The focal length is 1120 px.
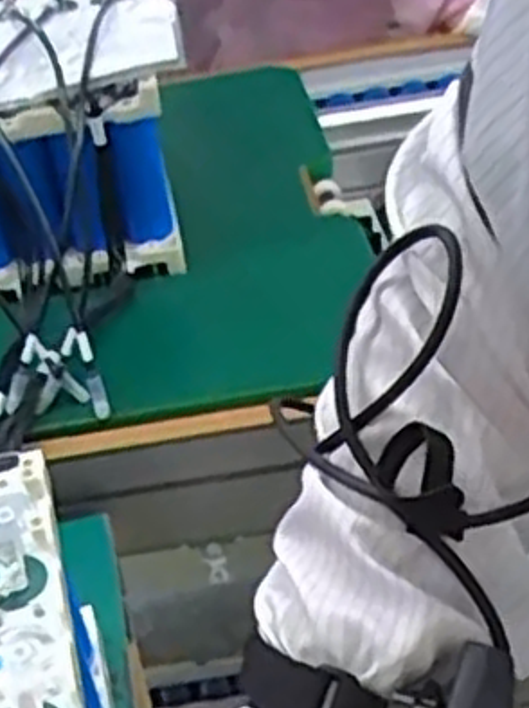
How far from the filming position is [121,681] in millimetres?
658

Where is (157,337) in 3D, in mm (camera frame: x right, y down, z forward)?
(-85, -12, 890)

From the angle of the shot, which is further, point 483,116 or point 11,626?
point 11,626

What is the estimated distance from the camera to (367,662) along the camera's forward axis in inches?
15.11

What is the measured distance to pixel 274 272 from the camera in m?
0.945

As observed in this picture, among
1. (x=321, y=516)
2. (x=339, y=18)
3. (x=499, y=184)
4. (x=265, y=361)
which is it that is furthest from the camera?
(x=339, y=18)

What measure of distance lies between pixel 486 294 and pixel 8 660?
0.866 feet

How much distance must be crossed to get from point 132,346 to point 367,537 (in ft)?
1.663

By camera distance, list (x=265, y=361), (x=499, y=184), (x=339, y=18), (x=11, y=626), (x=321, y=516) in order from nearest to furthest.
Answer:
(x=499, y=184)
(x=321, y=516)
(x=11, y=626)
(x=265, y=361)
(x=339, y=18)

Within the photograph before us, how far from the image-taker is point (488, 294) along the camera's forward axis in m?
0.388

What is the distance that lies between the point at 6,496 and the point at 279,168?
20.98 inches

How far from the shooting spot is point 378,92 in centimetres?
119.7

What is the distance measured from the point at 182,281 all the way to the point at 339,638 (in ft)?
1.811

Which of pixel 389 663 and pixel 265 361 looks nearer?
pixel 389 663

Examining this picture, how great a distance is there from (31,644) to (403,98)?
836 millimetres

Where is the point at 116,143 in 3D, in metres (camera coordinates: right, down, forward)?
(-0.111, -0.156, 0.840)

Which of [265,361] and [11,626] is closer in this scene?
[11,626]

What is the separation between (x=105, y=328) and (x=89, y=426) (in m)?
0.117

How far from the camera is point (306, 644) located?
397 millimetres

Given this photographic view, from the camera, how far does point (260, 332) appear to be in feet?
3.034

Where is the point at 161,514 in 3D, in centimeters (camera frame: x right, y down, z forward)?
(-7.5, 11.5, 80.1)

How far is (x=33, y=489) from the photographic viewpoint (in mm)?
556

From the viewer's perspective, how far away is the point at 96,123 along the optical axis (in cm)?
81.1
